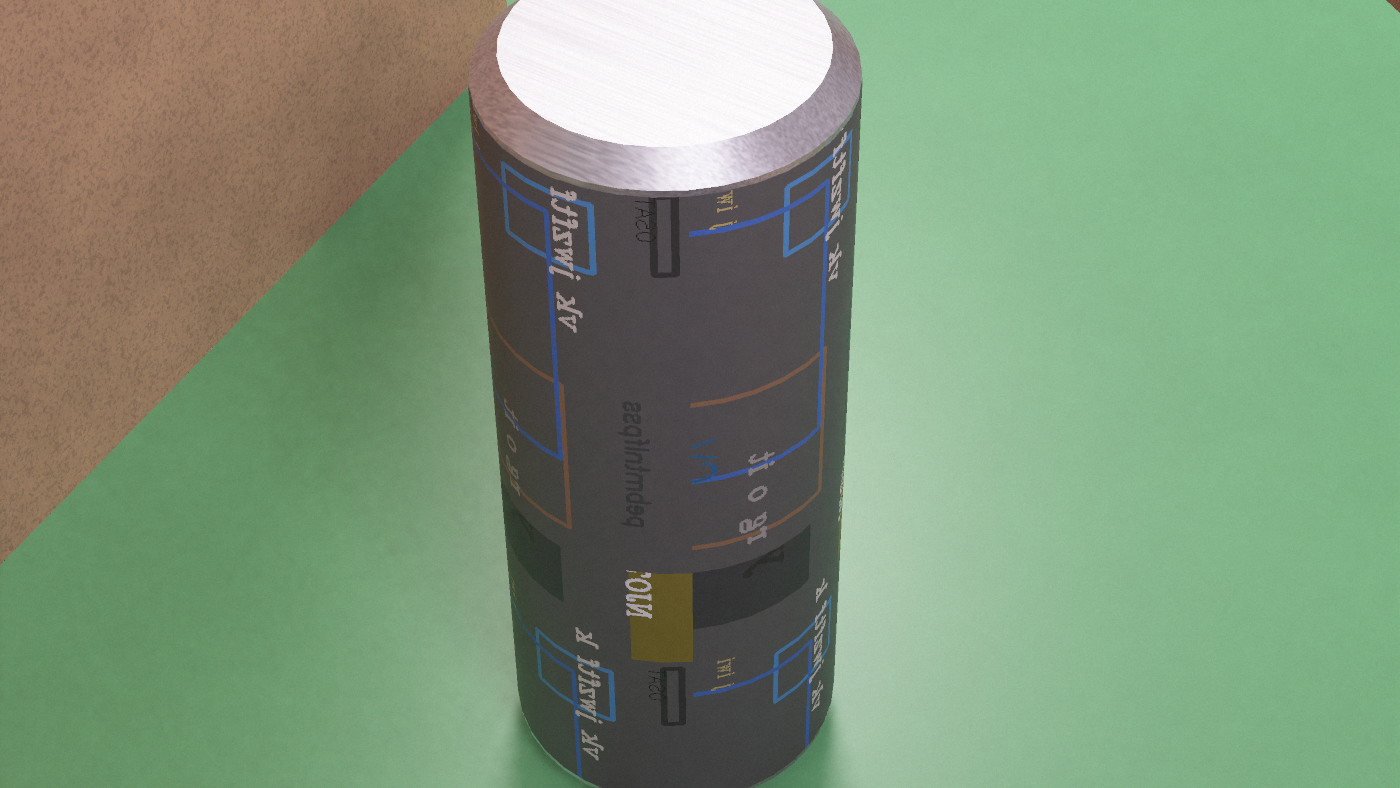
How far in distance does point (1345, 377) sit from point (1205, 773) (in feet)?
0.342

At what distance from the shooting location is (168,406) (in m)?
0.484

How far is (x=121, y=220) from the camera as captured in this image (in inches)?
17.89

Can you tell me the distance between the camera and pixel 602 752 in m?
0.404

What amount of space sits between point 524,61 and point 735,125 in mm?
31

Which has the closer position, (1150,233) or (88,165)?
(88,165)

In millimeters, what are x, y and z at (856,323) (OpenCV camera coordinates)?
(31, -14, 501)

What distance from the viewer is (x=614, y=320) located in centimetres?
33.9

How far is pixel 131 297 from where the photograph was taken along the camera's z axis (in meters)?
0.465

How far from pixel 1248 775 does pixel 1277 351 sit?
0.106 meters

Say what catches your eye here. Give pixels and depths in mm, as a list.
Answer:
- can [670,372]: 345 mm

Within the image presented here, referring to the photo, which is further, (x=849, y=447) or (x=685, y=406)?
(x=849, y=447)

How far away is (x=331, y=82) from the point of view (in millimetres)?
505

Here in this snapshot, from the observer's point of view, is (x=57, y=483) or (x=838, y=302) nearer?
(x=838, y=302)

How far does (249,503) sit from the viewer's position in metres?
0.465

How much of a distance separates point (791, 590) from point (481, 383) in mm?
122

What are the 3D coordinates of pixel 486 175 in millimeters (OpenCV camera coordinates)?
(-29, -29, 341)

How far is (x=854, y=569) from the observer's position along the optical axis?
1.484 feet
